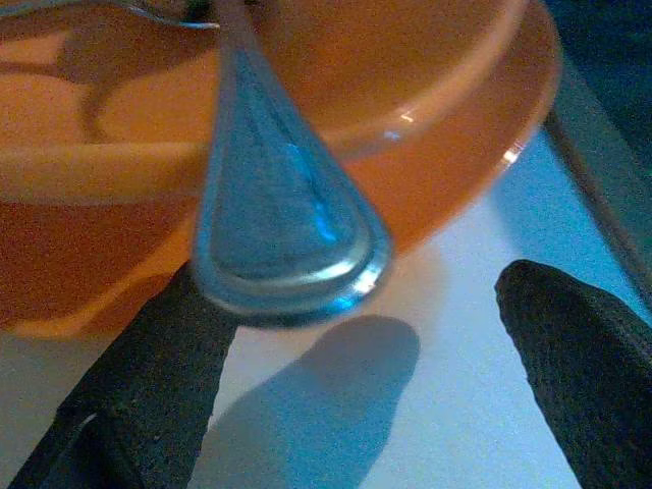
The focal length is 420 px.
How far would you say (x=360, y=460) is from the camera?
0.106m

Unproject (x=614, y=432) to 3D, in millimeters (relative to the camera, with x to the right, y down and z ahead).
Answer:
(44, 29, 63)

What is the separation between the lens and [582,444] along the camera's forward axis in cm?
7.0

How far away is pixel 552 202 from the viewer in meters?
0.151

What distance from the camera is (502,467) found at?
0.106m

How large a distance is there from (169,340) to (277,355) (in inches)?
2.07

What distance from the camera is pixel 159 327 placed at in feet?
0.224

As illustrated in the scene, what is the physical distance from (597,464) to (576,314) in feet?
0.080

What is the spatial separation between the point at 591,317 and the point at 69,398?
0.273 feet

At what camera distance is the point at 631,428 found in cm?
6.1

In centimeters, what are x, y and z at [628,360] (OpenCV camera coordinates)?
(4.6, 1.8, 6.3)

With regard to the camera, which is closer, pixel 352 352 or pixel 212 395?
pixel 212 395

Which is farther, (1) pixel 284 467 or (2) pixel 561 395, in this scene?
(1) pixel 284 467

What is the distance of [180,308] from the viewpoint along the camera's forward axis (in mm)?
72

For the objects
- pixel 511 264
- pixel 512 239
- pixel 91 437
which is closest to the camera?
pixel 91 437

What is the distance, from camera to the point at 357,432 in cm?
11.0

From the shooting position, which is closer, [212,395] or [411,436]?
[212,395]

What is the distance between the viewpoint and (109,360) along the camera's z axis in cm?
6.3

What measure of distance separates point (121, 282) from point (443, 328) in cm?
9.0

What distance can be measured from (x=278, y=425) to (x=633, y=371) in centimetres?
8.1

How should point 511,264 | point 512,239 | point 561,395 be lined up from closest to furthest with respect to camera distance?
point 561,395 → point 511,264 → point 512,239

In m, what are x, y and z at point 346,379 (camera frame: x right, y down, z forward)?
(0.005, 0.038, 0.115)
